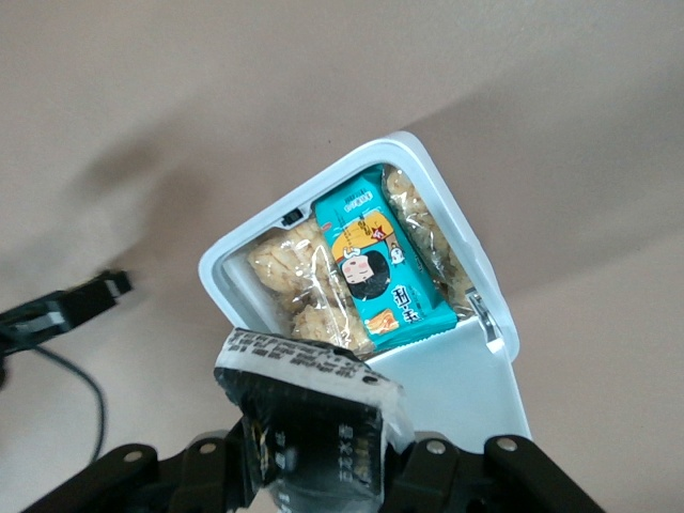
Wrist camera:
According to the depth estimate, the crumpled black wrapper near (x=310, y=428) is 10.6cm from the camera.
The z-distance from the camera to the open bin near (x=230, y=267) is 26.6cm.
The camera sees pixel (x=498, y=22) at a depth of 27.8cm.
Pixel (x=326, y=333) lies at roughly 27.9cm from the camera.
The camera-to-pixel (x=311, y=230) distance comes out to 26.3cm.
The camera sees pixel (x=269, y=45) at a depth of 31.5cm.
